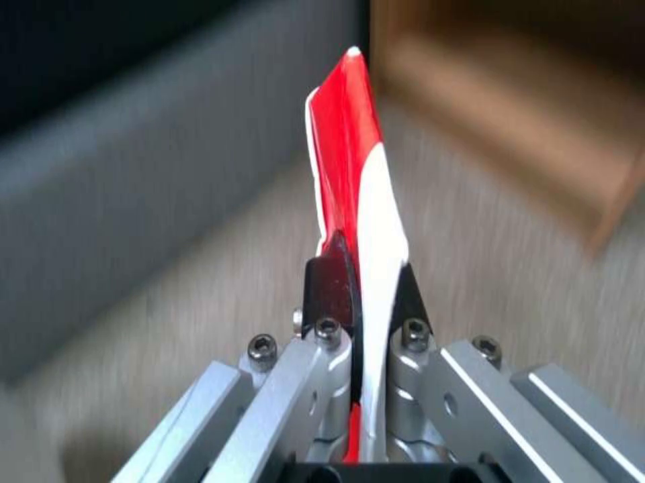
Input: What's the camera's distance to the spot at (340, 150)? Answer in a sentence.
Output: From where the picture was taken, the spot at (340, 150) is about 13.2 cm away.
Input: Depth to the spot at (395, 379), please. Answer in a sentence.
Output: From the viewpoint of this photo, the spot at (395, 379) is 9.5 cm away.
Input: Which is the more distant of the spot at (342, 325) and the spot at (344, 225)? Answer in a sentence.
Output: Out of the spot at (342, 325) and the spot at (344, 225), the one further from the camera is the spot at (344, 225).
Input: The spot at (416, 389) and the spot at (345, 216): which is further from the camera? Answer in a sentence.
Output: Comparing the spot at (345, 216) and the spot at (416, 389), the more distant object is the spot at (345, 216).
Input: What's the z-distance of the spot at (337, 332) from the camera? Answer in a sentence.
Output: The spot at (337, 332) lies at roughly 9.6 cm from the camera.
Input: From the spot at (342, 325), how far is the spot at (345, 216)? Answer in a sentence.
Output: In the real scene, the spot at (342, 325) and the spot at (345, 216) are separated by 4.1 cm, point to point.
